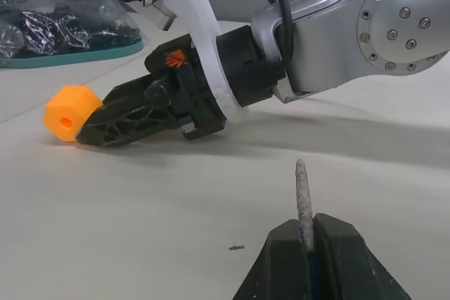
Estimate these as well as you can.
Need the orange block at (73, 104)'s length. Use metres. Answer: 0.039 metres.
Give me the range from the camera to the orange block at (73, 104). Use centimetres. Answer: 22.1 centimetres.
